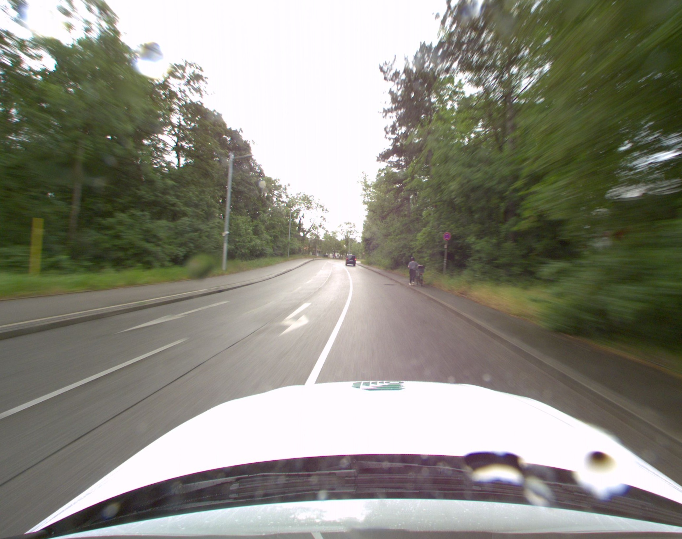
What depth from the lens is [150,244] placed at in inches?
739

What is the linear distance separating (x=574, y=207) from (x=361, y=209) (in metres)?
45.0

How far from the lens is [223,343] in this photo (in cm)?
629

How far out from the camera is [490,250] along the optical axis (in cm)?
1251

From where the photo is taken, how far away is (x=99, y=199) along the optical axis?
21.2 metres

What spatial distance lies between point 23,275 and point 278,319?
32.4 feet

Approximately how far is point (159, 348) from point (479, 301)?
8864 mm

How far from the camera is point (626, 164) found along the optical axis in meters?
5.33

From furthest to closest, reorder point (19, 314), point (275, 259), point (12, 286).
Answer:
point (275, 259), point (12, 286), point (19, 314)

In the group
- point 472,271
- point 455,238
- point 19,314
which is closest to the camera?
point 19,314

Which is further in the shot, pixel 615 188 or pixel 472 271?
pixel 472 271

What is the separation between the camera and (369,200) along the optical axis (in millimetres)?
46775

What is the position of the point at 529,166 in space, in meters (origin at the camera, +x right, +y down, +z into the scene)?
(3.51, -1.89, 5.53)

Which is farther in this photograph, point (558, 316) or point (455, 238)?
point (455, 238)

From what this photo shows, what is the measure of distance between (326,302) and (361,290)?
4.38 metres

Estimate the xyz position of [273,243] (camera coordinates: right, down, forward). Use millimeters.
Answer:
(-9697, -3828, 48675)

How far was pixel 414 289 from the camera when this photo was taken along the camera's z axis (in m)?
15.8

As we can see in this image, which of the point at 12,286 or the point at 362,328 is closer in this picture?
the point at 362,328

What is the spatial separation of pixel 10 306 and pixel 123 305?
222 centimetres

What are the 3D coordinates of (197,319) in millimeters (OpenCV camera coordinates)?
(-3521, 1236, 8437)

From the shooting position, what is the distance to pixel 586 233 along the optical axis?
531 cm

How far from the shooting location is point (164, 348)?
5.93 metres

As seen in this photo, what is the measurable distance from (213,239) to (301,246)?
4607 centimetres
